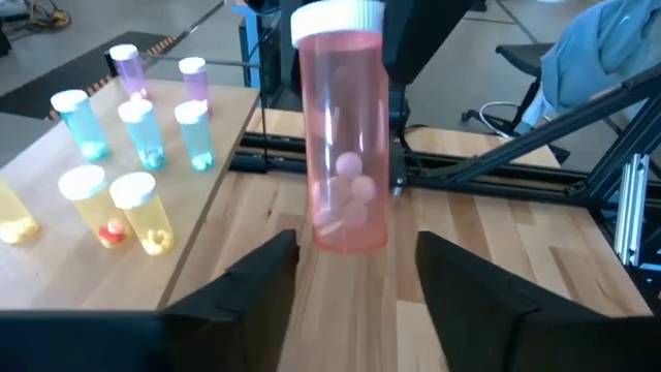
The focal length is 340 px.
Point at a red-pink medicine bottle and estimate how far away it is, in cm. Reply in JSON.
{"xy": [346, 145], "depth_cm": 8.6}
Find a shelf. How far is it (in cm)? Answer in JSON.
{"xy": [62, 264], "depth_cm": 23.8}
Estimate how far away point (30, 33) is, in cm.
297.5
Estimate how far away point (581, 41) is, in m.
1.437
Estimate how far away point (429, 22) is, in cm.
8.1
